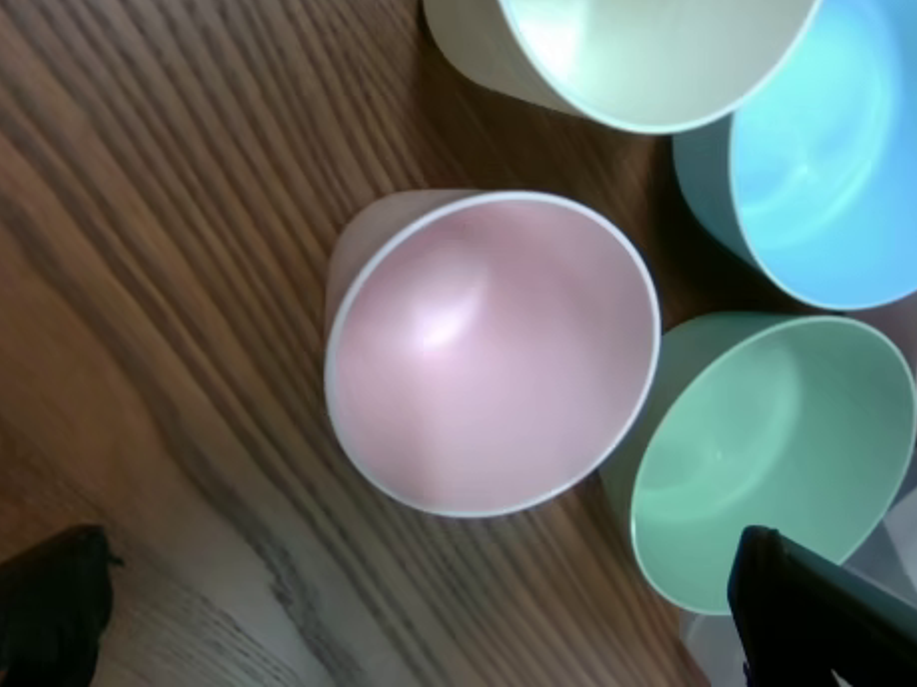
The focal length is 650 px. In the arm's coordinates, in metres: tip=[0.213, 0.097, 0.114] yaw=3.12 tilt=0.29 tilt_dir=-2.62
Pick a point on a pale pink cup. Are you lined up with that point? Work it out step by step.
Pale pink cup: pixel (492, 306)
Going straight down, the gripper lands at: (363, 413)
Error right in the picture ≈ 0.055 m
Error up in the picture ≈ 0.002 m
Picture right, in the arm's axes = (cos(yaw), sin(yaw)) = (cos(3.12), sin(3.12)) = (-1.000, 0.022)
Picture up, in the arm's axes = (-sin(yaw), cos(yaw)) = (-0.022, -1.000)
Move = error right · picture right + error up · picture up = 0.055 · (-1.000, 0.022) + 0.002 · (-0.022, -1.000) = (-0.055, -0.001) m
New position = tip + move = (0.213, 0.097) + (-0.055, -0.001) = (0.158, 0.096) m
Length of the move = √((-0.055)² + (-0.001)²) = 0.055 m
Lined up (within 0.02 m)? 0.055 ≥ 0.02, so no
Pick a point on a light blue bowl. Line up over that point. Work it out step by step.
Light blue bowl: pixel (852, 180)
Going straight down, the gripper lands at: (363, 413)
Error right in the picture ≈ 0.203 m
Error up in the picture ≈ 0.042 m
Picture right, in the arm's axes = (cos(yaw), sin(yaw)) = (cos(3.12), sin(3.12)) = (-1.000, 0.022)
Picture up, in the arm's axes = (-sin(yaw), cos(yaw)) = (-0.022, -1.000)
Move = error right · picture right + error up · picture up = 0.203 · (-1.000, 0.022) + 0.042 · (-0.022, -1.000) = (-0.204, -0.038) m
New position = tip + move = (0.213, 0.097) + (-0.204, -0.038) = (0.009, 0.059) m
Length of the move = √((-0.204)² + (-0.038)²) = 0.208 m
Lined up before the move (within 0.02 m)? 0.208 ≥ 0.02, so no
